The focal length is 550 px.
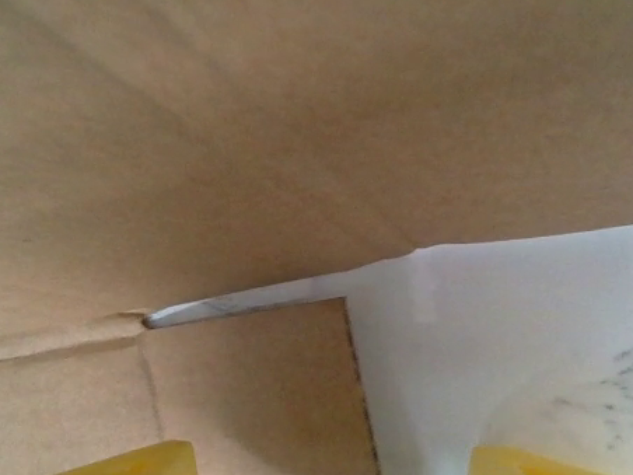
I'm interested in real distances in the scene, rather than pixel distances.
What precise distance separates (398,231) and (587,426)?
0.04 metres

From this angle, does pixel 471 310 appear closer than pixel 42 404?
Yes

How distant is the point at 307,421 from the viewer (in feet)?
0.34

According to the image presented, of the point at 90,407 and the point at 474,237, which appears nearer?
the point at 474,237

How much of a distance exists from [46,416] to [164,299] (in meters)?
0.05

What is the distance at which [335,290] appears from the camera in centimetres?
10.0

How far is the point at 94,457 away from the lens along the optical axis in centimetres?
12.2

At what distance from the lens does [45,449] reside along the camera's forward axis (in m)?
0.13

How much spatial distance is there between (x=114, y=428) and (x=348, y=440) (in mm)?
54

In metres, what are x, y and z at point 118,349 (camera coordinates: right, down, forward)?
(-0.043, 0.024, 0.118)

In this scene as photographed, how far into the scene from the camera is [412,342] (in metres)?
0.10

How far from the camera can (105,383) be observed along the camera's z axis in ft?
0.39

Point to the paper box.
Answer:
(304, 86)

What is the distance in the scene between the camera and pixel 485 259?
0.09 meters

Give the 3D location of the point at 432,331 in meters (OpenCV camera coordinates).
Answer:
(0.020, 0.016, 0.094)

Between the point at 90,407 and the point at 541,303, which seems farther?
the point at 90,407

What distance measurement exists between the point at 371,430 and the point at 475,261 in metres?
0.04

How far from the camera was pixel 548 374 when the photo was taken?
0.09 meters
